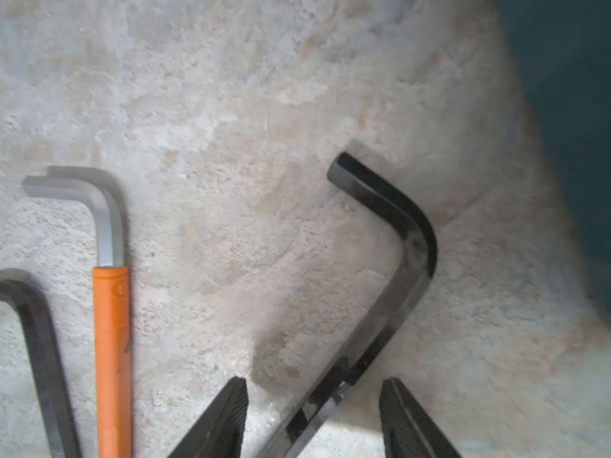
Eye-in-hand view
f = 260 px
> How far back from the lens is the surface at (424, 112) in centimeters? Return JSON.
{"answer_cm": 9}
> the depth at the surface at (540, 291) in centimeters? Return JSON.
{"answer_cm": 8}
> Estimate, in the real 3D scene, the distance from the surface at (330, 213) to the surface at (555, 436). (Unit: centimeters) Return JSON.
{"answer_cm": 11}
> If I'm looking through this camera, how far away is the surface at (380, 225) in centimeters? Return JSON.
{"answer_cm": 9}
